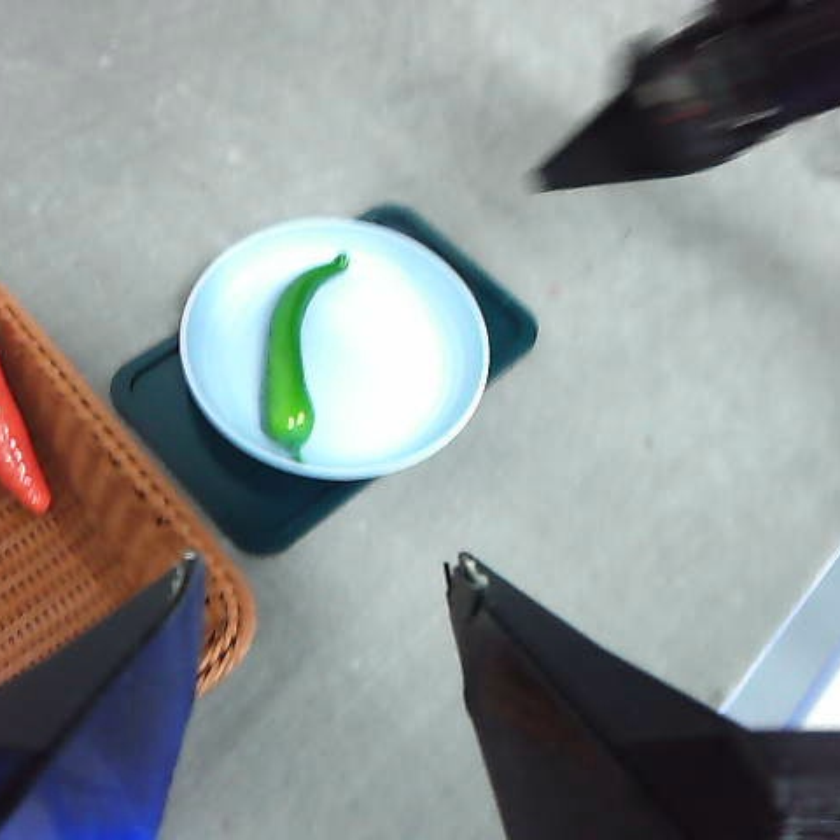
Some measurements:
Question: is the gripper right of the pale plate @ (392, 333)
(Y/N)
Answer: N

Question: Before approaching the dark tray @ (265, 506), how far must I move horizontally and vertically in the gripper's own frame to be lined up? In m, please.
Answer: 0.040 meters left, 0.147 meters down

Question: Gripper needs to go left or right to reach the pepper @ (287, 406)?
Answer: Left

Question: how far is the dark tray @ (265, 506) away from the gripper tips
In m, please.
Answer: 0.355 meters

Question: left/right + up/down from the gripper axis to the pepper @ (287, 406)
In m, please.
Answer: 0.026 meters left, 0.093 meters down

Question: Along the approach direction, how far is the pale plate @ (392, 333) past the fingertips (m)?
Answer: 0.427 meters

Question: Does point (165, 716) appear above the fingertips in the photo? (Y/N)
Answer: N

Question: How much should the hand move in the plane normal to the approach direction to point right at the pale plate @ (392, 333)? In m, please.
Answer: 0.044 meters right, 0.065 meters down

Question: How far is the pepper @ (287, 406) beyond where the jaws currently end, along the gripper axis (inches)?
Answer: 13.8 inches

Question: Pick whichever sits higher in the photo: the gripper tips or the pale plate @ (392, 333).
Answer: The pale plate @ (392, 333)

